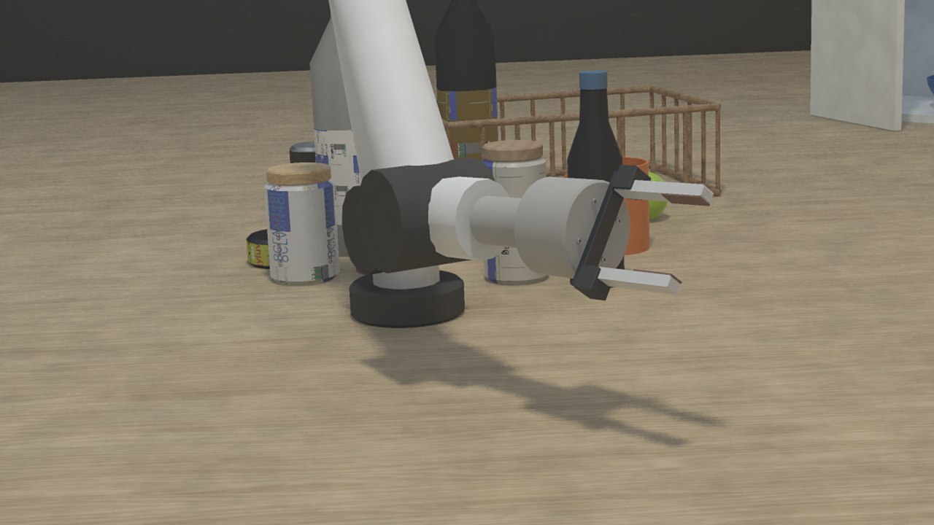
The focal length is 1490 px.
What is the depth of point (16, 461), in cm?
115.1
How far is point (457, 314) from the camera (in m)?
1.513
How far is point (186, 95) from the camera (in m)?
3.684
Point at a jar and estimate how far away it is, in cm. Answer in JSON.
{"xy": [301, 224], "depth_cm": 166.1}
